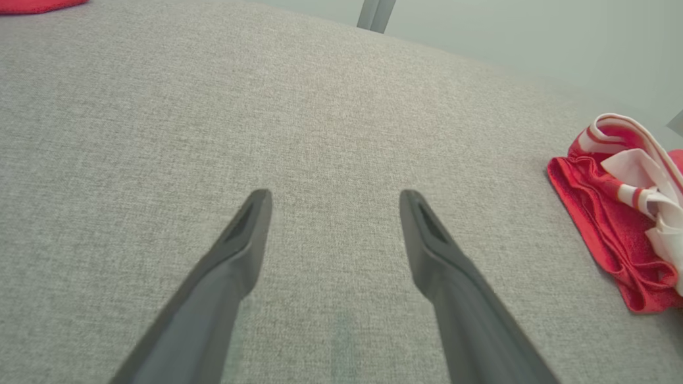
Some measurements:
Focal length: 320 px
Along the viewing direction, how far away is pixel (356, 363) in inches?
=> Depth: 5.6 inches.
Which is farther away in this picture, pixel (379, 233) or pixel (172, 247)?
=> Pixel (379, 233) is the more distant one.
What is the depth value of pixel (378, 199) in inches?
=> I'd estimate 7.7 inches.
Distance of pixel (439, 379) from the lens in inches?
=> Maybe 5.8 inches.
